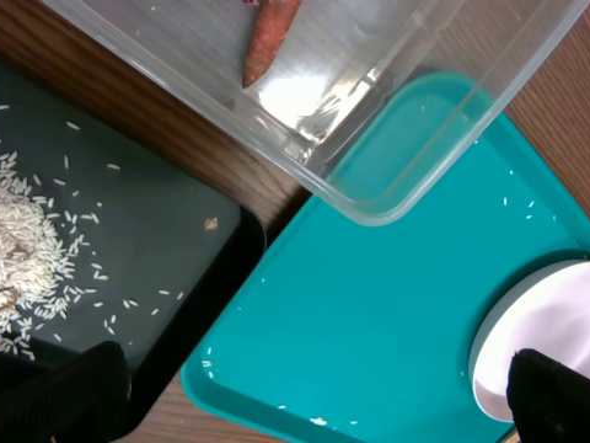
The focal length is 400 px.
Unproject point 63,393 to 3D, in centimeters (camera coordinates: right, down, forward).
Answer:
(-4.2, 3.1, 7.5)

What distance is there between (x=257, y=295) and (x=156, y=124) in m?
0.134

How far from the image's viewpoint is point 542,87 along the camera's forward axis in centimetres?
28.1

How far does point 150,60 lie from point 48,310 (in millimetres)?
166

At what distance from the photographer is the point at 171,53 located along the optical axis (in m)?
0.218

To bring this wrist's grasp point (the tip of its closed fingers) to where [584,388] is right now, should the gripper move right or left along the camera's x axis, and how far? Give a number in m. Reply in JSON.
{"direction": "right", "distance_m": 0.048}

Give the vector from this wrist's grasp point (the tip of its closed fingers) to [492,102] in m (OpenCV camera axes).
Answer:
(0.075, -0.082, 0.062)

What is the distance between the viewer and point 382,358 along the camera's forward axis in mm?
345

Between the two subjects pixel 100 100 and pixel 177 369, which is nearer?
pixel 100 100

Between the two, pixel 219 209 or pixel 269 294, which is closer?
pixel 219 209

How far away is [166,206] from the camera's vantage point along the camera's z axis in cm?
25.0

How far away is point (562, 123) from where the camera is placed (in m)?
0.297

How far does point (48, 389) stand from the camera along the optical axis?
7.2 centimetres

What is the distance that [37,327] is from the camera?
0.858ft

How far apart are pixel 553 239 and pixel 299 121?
256 millimetres

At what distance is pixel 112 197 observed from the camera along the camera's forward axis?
0.241m

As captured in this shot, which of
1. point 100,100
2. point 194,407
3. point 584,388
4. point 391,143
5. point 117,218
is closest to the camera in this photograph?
point 584,388

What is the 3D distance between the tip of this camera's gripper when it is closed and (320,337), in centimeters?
23.3

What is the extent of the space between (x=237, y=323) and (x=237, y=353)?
0.028 metres

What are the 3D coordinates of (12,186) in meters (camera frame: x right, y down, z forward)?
(-0.153, -0.019, 0.225)

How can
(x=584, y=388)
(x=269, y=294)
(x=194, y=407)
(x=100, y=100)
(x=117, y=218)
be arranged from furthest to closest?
(x=194, y=407)
(x=269, y=294)
(x=117, y=218)
(x=100, y=100)
(x=584, y=388)

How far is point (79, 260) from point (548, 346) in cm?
42.8

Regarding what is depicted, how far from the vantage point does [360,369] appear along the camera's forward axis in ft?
1.126

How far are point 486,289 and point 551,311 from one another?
3.49 inches

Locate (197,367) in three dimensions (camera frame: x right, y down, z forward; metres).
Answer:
(-0.072, 0.108, 0.299)

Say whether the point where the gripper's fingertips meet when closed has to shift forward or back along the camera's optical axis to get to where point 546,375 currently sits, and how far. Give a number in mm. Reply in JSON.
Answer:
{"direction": "back", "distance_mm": 17}

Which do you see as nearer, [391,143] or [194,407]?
[391,143]
